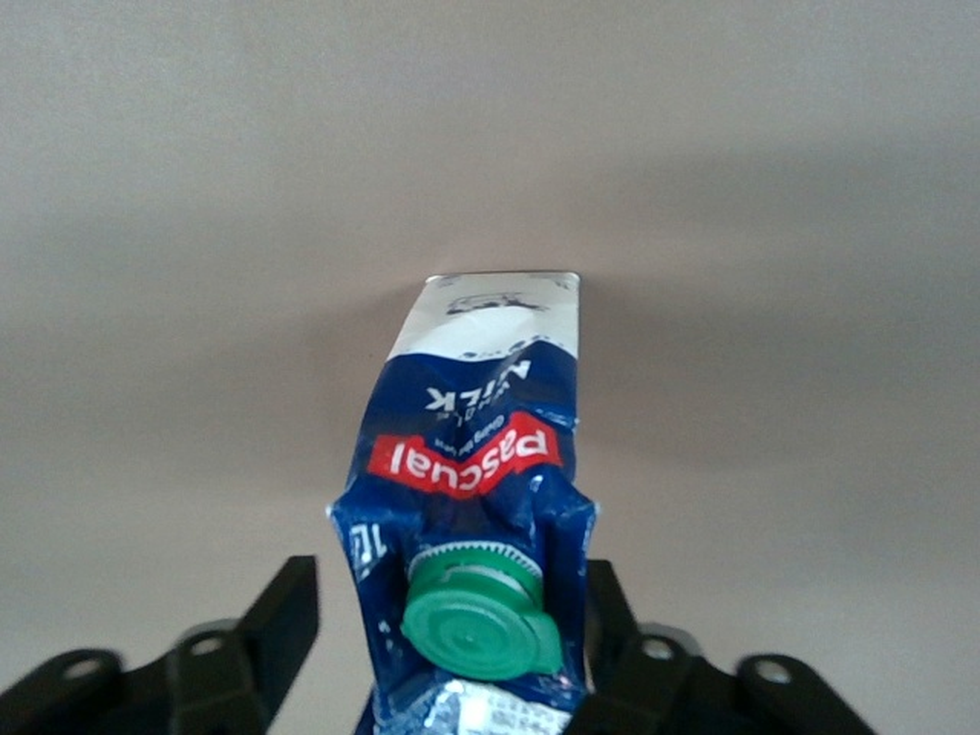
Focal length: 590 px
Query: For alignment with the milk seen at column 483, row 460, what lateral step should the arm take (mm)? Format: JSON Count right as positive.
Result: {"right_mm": 8}
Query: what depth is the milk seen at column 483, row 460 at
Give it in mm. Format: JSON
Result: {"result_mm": 146}
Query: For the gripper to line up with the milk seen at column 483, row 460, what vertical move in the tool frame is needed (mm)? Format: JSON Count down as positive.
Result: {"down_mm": -39}
